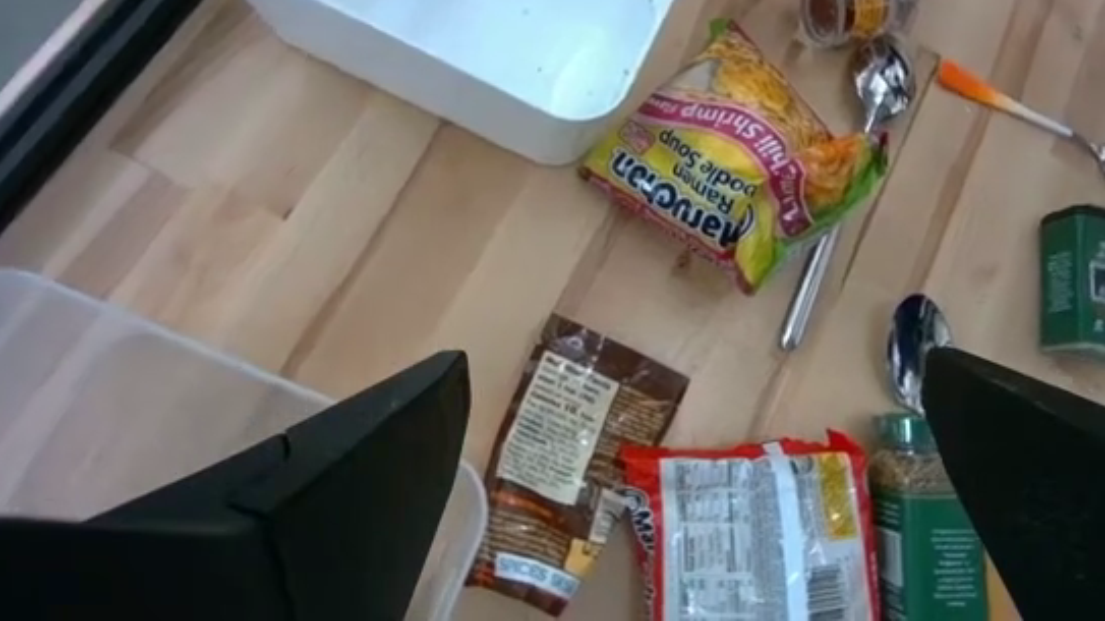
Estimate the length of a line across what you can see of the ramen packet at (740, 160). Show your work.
Physical span: about 10.8 cm
Edge pixels: (652, 95), (830, 227)
Span in pixels = sqrt((830 - 652)^2 + (227 - 95)^2) = 222 px
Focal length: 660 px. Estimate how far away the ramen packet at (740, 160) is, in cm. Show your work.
Depth = focal length * physical span / span in pixels = 660 * 10.8 / 222 = 32.1 cm
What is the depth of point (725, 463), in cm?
30.0
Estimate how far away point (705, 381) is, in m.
0.34
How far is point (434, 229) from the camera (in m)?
0.33
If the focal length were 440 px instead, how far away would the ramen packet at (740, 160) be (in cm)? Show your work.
Depth = focal length * physical span / span in pixels = 440 * 10.8 / 222 = 21.4 cm
